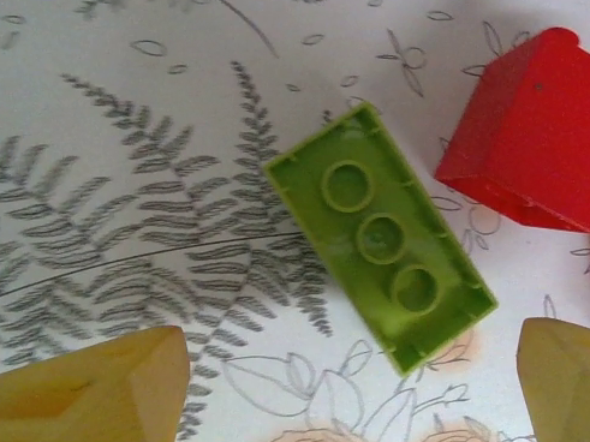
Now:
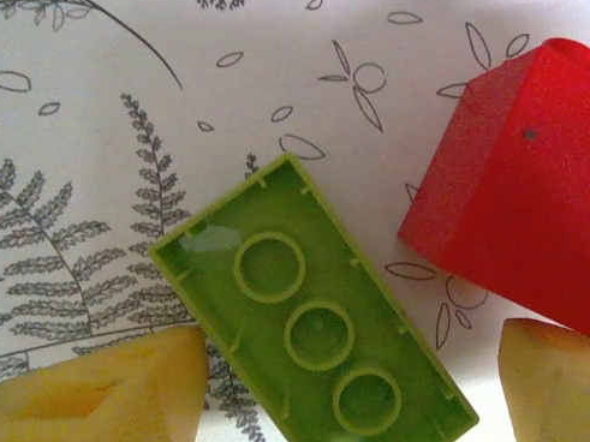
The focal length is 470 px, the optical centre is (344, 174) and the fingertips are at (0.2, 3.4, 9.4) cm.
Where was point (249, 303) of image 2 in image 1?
[332, 213]
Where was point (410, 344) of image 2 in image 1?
[449, 246]
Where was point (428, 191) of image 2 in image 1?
[457, 141]
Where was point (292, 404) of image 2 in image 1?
[362, 290]
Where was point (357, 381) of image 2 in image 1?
[409, 274]
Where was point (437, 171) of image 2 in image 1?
[466, 125]
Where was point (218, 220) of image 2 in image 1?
[313, 148]
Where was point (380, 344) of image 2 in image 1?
[426, 246]
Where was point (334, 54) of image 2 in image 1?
[388, 39]
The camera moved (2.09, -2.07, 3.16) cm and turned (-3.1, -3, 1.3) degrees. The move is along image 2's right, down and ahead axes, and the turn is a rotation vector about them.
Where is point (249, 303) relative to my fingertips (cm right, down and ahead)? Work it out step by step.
Same point in image 1: (332, 213)
Lens distortion: small
Without the rotation = (332, 213) rotated by (3.1, 3, -1.3) degrees = (357, 187)
Parallax in y = 187 - 303 = -116 px
Pixels from centre = 187 - 174 = 13 px
Depth = (focal length · move down - pixels from centre · move ahead) / parallax = (470 · (-2.07) - 13 · 3.16) / (-116) = (-972.9 - 41.08) / (-116) = -1013.98 / (-116) = 8.7 cm
Right of the camera = (x - centre x) · depth / focal length = (249 - 344) · 8.7 / 470 = -1.8 cm
Down from the camera = (y - centre y) · depth / focal length = (303 - 174) · 8.7 / 470 = 2.4 cm
Offset = (right, down, depth) - fingertips = (-1.8, 2.4, 8.7) - (0.2, 3.4, 9.4) = (-2.0, -1.0, -0.7) cm
Between the fingers? maybe
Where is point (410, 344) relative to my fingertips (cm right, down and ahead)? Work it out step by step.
Same point in image 1: (449, 246)
Lens distortion: small
Without the rotation = (449, 246) rotated by (3.1, 3, -1.3) degrees = (476, 218)
Parallax in y = 218 - 344 = -126 px
Pixels from centre = 218 - 174 = 44 px
Depth = (focal length · move down - pixels from centre · move ahead) / parallax = (470 · (-2.07) - 44 · 3.16) / (-126) = (-972.9 - 139.04) / (-126) = -1111.94 / (-126) = 8.8 cm
Right of the camera = (x - centre x) · depth / focal length = (410 - 344) · 8.8 / 470 = 1.2 cm
Down from the camera = (y - centre y) · depth / focal length = (344 - 174) · 8.8 / 470 = 3.2 cm
Offset = (right, down, depth) - fingertips = (1.2, 3.2, 8.8) - (0.2, 3.4, 9.4) = (1.0, -0.2, -0.6) cm
Between the fingers? yes
